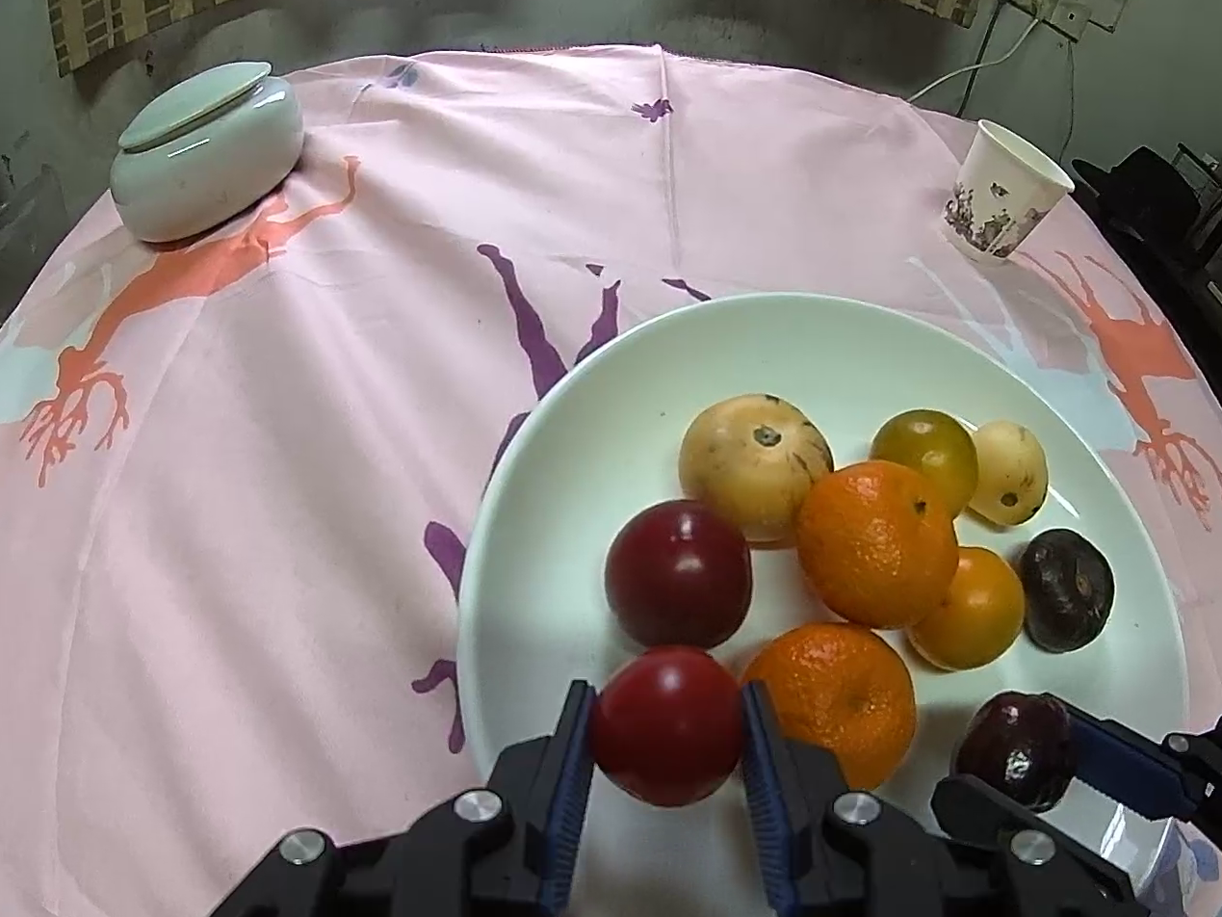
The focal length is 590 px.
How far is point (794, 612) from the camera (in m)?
0.18
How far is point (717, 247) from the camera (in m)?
0.27
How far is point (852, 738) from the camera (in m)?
0.13
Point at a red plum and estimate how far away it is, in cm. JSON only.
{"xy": [665, 738], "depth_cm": 10.4}
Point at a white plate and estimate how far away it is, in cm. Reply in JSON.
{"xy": [508, 531], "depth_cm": 14.9}
